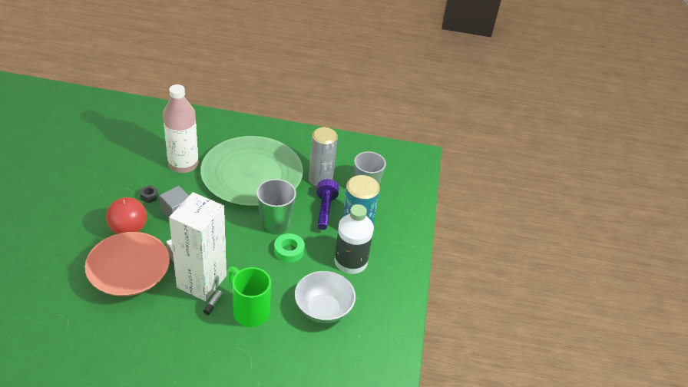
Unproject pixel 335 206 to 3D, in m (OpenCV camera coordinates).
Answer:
(-0.017, 0.027, 1.569)

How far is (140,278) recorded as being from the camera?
138.2 cm

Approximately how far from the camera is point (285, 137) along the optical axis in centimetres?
171.1

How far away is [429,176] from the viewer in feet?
5.455

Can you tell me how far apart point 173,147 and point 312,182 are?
0.305m

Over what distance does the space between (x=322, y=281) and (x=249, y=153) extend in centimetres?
40.6

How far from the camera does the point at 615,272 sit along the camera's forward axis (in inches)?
108.80

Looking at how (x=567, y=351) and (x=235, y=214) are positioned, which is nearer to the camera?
(x=235, y=214)

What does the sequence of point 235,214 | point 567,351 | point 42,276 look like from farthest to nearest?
point 567,351 > point 235,214 > point 42,276

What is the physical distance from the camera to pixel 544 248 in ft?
9.243

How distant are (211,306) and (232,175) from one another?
1.176 feet

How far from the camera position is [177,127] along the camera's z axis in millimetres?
1507

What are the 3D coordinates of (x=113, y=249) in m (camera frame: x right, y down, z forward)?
(-0.443, 0.107, 1.411)

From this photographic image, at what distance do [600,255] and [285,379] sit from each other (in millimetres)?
1898

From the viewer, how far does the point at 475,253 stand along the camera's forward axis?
108.89 inches

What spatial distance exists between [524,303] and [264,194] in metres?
1.443

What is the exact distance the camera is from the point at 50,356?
125.3cm

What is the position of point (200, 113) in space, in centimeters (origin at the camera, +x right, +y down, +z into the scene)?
(-34.2, -19.1, 174.7)

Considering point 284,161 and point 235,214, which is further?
point 284,161

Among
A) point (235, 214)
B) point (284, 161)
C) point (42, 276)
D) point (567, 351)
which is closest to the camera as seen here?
point (42, 276)

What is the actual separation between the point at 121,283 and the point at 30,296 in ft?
0.527

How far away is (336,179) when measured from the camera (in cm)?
162.8
